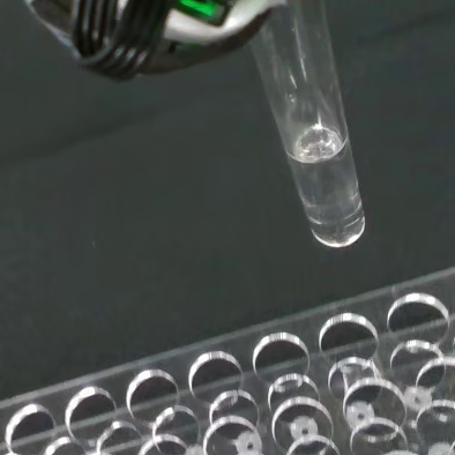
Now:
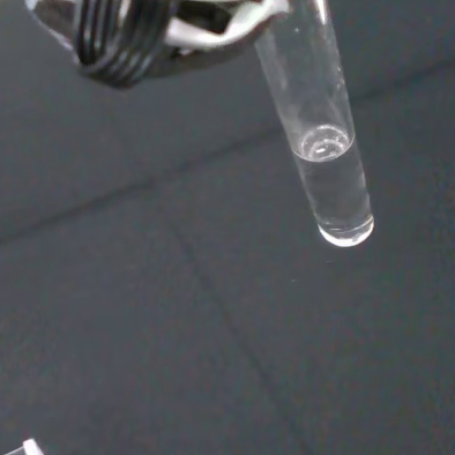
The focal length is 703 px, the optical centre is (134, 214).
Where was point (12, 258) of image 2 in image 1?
[385, 67]
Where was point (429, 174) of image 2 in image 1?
out of view
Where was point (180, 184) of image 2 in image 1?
out of view
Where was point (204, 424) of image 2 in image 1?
out of view
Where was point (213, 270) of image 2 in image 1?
out of view
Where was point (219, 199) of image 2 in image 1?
out of view
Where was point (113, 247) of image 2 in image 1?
out of view
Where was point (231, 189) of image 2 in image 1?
out of view
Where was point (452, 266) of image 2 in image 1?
out of view
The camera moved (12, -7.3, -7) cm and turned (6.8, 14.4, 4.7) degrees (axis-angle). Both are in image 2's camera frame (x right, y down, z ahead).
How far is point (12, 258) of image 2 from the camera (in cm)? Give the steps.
Match in image 1: (385, 67)
Lens distortion: small
Corrected for the turn = (385, 67) rotated by (-6.8, -14.4, -4.7) degrees = (187, 146)
Disparity in x = 187 − 12 = 175 px
Pixels from centre = 187 − 134 = 53 px
Depth = (focal length × move right − pixels from centre × move ahead) ÷ disparity = (703 × 12 − 53 × (-7)) ÷ 175 = (8436 − (-371)) ÷ 175 = 8807 ÷ 175 = 50.3 cm
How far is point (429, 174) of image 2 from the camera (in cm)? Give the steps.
Match in image 1: out of view, so can't triangulate
Estimated depth ≈ 50.0 cm
